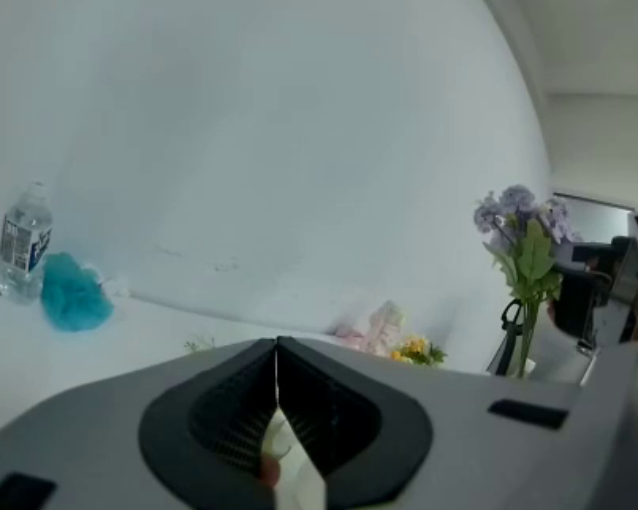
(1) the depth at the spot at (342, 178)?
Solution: Around 606 millimetres.
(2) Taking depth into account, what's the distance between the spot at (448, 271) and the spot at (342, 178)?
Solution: Around 756 millimetres.
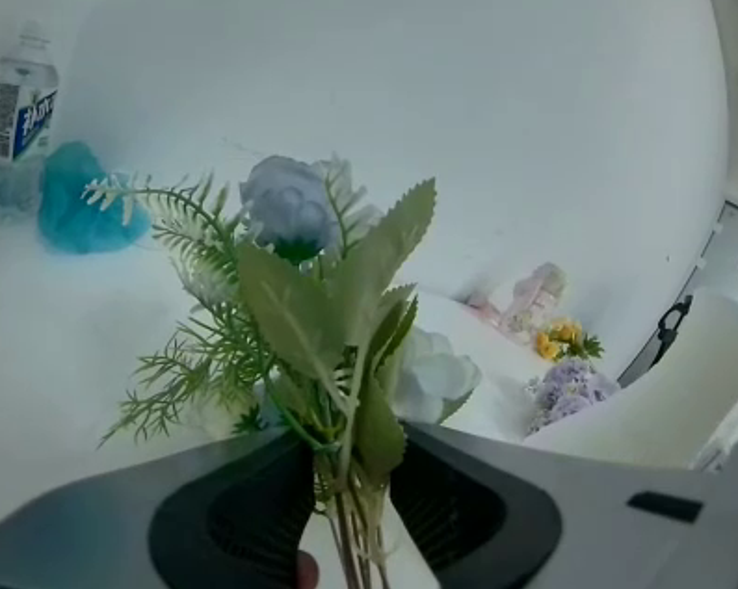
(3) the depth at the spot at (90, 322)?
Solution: Around 151 millimetres.
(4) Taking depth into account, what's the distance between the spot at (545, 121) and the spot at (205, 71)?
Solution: Around 601 millimetres.
